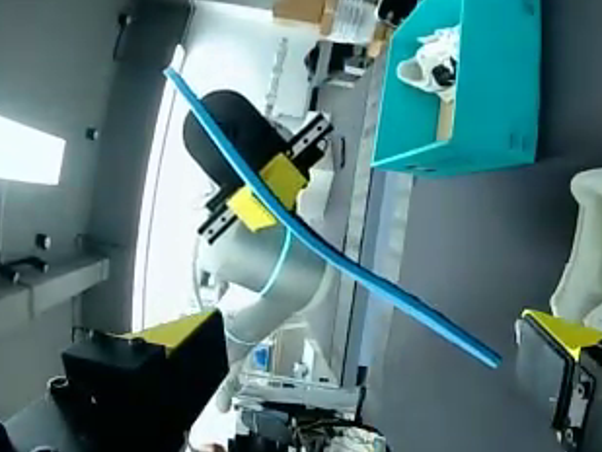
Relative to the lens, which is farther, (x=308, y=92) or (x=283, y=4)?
(x=308, y=92)

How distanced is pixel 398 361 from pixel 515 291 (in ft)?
1.527

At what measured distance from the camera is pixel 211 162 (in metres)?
0.336

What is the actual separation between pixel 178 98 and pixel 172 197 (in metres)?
1.211

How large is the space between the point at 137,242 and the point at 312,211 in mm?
3277

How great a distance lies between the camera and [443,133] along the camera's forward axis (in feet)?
2.652

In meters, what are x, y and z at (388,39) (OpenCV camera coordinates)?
(0.608, -1.339, 2.688)

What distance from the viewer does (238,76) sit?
473.1 centimetres

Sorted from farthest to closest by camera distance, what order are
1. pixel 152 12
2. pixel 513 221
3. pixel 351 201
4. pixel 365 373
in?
pixel 152 12 > pixel 351 201 > pixel 365 373 > pixel 513 221

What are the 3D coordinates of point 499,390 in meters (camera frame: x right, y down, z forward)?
(0.272, 0.248, 0.508)

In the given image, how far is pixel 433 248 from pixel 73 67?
418.4 centimetres

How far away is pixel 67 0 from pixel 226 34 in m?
2.192

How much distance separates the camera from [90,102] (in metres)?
4.190

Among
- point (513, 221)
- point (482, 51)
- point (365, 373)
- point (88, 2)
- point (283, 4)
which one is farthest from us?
point (88, 2)

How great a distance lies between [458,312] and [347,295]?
2.761 ft

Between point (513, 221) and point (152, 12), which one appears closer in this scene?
point (513, 221)

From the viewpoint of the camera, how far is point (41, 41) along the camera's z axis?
9.412 feet

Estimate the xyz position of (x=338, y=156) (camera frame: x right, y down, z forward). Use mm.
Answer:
(187, -352, 2063)

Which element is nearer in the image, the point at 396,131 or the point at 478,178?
the point at 478,178

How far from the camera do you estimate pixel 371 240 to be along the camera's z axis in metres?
1.400

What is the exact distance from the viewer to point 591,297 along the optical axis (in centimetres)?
31.1

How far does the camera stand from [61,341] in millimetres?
4358

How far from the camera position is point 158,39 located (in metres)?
4.593
